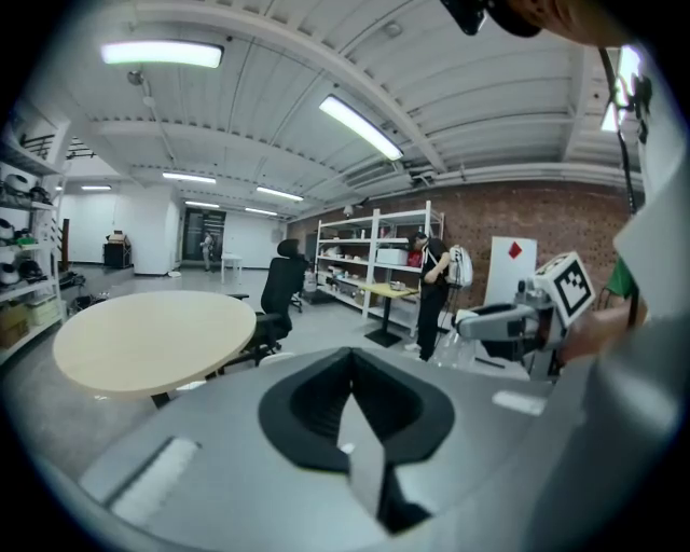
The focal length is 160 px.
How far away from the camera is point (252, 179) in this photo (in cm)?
330.7

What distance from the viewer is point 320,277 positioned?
14.215ft

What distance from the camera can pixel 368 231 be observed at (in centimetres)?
340.3

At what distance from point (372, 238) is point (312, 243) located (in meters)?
2.459

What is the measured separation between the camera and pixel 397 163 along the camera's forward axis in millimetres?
2169

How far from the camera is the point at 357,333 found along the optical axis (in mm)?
2089

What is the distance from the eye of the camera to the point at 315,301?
10.361 feet

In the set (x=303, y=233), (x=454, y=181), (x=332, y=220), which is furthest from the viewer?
(x=303, y=233)

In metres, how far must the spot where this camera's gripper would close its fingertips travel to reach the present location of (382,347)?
1.882

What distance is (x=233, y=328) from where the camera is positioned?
21.63 inches

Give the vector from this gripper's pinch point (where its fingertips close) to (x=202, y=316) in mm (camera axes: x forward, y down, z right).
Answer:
(462, 146, -643)

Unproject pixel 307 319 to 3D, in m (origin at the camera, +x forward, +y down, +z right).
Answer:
(2.373, 0.728, -0.562)

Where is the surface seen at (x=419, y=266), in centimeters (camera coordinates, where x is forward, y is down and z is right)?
(206.9, -6.7, 101.0)

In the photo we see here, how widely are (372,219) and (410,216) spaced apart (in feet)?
2.177

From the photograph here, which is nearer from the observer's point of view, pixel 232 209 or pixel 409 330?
pixel 409 330

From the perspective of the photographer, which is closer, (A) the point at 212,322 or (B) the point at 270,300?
(A) the point at 212,322

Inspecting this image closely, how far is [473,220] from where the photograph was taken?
1934mm

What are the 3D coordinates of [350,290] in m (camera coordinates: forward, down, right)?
(3.695, 0.432, 0.139)

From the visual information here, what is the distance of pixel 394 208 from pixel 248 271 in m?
5.374

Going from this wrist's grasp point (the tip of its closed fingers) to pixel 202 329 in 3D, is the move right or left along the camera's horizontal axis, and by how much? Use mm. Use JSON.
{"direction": "left", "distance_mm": 545}

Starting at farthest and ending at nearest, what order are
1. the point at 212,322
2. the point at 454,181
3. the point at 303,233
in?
the point at 303,233 > the point at 454,181 > the point at 212,322

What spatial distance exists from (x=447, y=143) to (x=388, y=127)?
83.6 cm

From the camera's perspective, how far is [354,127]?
1.294 m

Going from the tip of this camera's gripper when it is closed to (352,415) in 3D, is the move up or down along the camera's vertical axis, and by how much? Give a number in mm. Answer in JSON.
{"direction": "down", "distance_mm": 965}

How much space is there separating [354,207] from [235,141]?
2.682 m

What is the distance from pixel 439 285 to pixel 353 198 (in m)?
3.378
